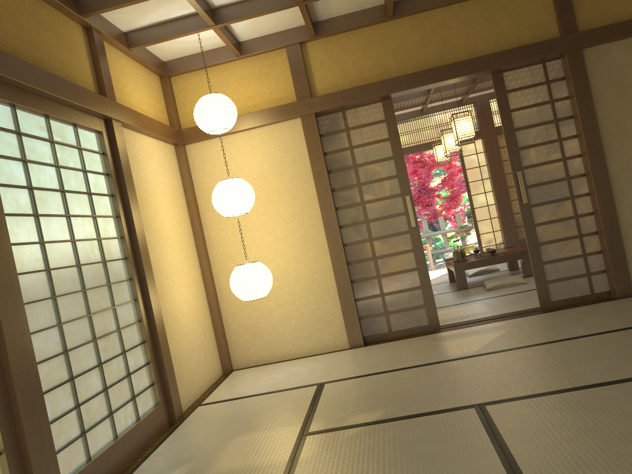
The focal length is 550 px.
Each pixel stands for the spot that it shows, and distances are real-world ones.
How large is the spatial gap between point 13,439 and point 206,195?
10.5 ft

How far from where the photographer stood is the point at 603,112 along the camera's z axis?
191 inches

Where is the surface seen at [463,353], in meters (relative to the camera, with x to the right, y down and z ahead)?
(1.11, 0.88, 4.10)

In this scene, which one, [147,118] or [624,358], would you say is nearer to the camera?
[624,358]

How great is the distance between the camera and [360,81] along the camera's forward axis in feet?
16.7

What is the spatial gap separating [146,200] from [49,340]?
1.72 m

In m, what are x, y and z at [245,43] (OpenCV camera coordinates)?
(-0.66, -1.82, 5.14)

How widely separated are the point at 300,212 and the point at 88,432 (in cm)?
278

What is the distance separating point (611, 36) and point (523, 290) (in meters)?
2.76

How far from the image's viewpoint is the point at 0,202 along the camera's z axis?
104 inches

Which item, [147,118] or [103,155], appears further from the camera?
[147,118]

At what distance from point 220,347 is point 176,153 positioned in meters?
1.90

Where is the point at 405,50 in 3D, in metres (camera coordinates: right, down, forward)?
(0.83, -1.71, 5.04)

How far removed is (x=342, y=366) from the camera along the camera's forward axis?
4.49 m

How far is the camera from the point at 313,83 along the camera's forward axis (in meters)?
5.15

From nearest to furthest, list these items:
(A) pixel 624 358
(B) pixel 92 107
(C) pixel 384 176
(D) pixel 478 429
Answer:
(D) pixel 478 429 → (A) pixel 624 358 → (B) pixel 92 107 → (C) pixel 384 176

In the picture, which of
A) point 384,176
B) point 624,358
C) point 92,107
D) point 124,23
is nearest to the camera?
point 624,358

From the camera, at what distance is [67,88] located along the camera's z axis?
336cm

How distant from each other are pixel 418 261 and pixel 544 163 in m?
1.46

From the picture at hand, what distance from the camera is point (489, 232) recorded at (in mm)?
10291

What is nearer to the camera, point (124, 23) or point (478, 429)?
point (478, 429)

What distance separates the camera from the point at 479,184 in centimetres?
1030

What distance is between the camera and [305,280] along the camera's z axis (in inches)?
205
